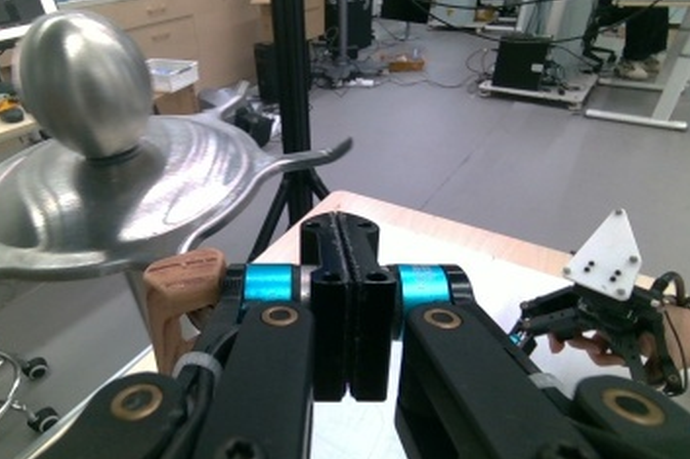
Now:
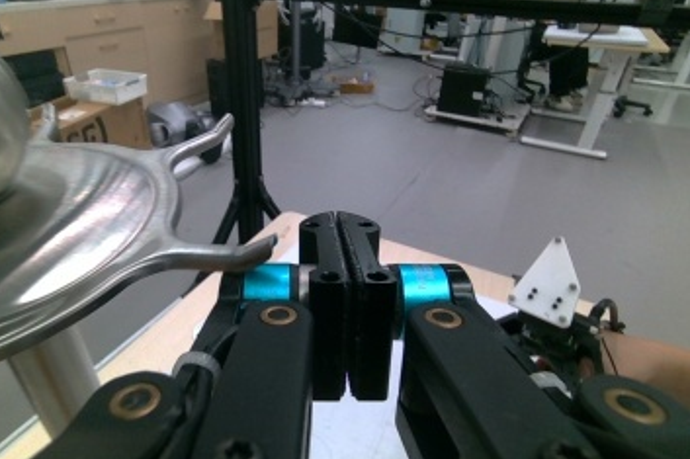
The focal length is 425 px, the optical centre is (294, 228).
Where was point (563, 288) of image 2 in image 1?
[623, 260]
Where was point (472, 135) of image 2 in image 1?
[530, 110]
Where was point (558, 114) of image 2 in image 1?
[630, 83]
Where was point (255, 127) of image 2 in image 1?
[303, 110]
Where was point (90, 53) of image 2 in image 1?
[144, 44]
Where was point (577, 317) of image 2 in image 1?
[637, 290]
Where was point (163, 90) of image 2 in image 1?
[213, 77]
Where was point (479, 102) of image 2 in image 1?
[539, 74]
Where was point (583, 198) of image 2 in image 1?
[657, 173]
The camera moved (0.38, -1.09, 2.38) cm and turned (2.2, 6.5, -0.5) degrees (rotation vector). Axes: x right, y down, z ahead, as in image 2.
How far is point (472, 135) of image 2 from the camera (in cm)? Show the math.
Same point in image 1: (530, 110)
Lens distortion: small
Corrected for the turn = (530, 110) rotated by (-2.2, -6.5, 0.5) degrees = (469, 135)
Shift in x = 469 - 472 = -3 px, too small to triangulate
Depth ≈ 303.2 cm
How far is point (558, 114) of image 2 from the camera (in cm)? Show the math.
Same point in image 1: (630, 83)
Lens distortion: small
Corrected for the turn = (630, 83) rotated by (-2.2, -6.5, 0.5) degrees = (556, 114)
Shift in x = 556 - 558 = -2 px, too small to triangulate
Depth ≈ 345.3 cm
